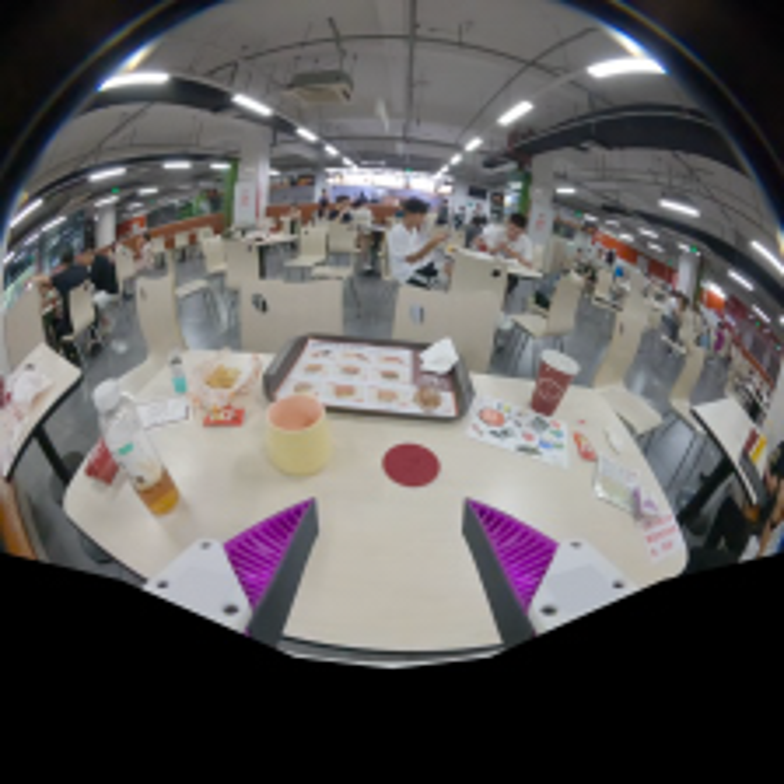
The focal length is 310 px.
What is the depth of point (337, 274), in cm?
294.2
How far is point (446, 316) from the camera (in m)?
0.937
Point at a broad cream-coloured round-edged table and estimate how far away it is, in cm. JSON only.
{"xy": [369, 561], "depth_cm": 33.1}
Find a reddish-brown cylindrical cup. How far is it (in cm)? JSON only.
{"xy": [554, 379], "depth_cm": 55.9}
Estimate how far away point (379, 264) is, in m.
4.515
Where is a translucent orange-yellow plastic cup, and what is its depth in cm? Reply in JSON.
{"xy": [302, 435], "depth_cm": 39.3}
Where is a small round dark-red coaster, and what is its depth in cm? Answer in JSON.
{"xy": [411, 463], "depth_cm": 47.5}
